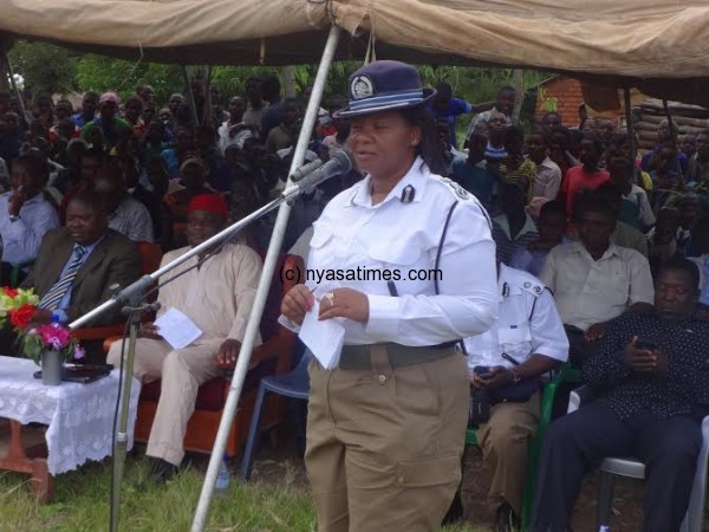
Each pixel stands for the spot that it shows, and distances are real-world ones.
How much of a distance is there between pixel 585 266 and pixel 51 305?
302 cm

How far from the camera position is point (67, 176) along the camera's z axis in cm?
824

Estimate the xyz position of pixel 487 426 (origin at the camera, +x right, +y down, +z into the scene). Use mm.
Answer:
(599, 721, 4395)

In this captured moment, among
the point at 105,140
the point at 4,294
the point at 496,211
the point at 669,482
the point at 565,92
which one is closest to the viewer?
the point at 669,482

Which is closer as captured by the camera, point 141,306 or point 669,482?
point 141,306

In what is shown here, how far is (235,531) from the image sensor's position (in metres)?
4.16

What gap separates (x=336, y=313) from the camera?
245 cm

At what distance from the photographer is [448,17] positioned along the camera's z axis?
4.14m

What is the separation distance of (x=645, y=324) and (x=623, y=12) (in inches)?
55.5

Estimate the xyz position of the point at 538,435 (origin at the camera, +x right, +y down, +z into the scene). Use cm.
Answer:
(84, 78, 448)

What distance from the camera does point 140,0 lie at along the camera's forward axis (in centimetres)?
482

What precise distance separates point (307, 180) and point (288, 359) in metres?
2.42

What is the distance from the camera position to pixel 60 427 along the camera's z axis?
4.36 meters

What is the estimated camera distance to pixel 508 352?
471 centimetres

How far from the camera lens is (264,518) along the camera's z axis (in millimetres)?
4301

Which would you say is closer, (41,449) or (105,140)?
(41,449)

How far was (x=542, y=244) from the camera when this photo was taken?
19.8 ft

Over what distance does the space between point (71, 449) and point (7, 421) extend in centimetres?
70

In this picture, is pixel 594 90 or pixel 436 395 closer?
pixel 436 395

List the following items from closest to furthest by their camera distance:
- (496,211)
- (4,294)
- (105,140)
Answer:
1. (4,294)
2. (496,211)
3. (105,140)

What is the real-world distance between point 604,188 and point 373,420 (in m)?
3.88

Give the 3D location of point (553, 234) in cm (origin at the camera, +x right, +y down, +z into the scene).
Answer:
(123, -19, 602)

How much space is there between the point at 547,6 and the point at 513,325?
151 centimetres
